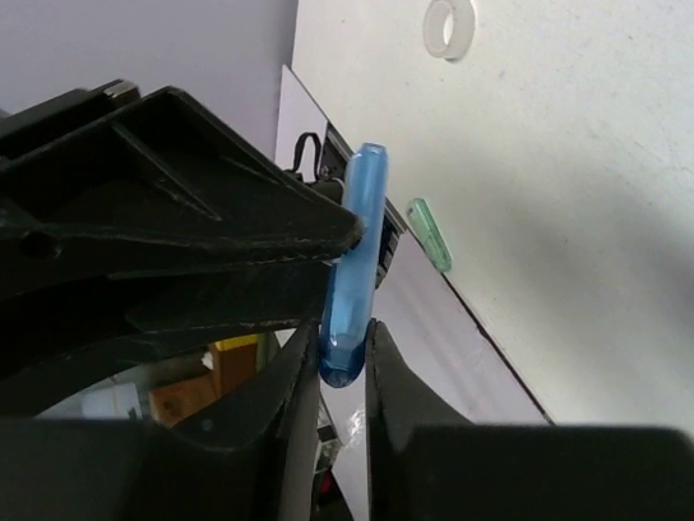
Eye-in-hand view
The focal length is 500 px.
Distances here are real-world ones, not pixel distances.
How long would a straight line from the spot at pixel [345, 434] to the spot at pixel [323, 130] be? Approx. 0.514 metres.
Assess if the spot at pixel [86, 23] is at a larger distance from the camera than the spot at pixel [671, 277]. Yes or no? Yes.
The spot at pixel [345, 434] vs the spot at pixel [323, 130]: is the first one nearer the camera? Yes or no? No.
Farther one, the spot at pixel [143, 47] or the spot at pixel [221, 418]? The spot at pixel [143, 47].
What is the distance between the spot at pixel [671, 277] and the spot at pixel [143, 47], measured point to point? Approx. 0.739 metres.
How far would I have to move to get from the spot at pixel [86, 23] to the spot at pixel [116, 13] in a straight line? Approx. 0.042 metres.
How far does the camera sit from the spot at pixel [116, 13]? Approx. 0.700 metres.
